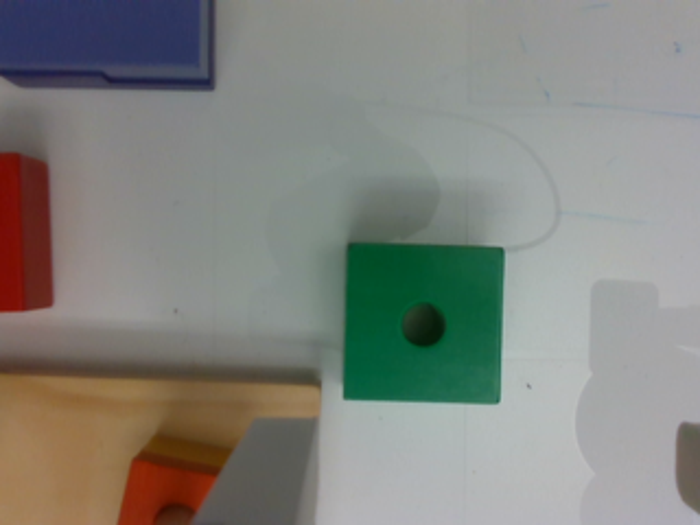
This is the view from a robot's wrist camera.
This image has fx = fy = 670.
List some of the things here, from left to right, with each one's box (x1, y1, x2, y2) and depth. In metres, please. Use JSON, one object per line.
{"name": "red block", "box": [0, 153, 52, 313], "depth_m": 0.256}
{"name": "blue box", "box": [0, 0, 214, 90], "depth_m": 0.252}
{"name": "wooden tray", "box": [0, 374, 319, 525], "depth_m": 0.262}
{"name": "orange block", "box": [118, 438, 230, 525], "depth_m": 0.230}
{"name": "red block", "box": [118, 457, 217, 525], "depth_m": 0.230}
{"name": "green block", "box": [343, 245, 505, 405], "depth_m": 0.269}

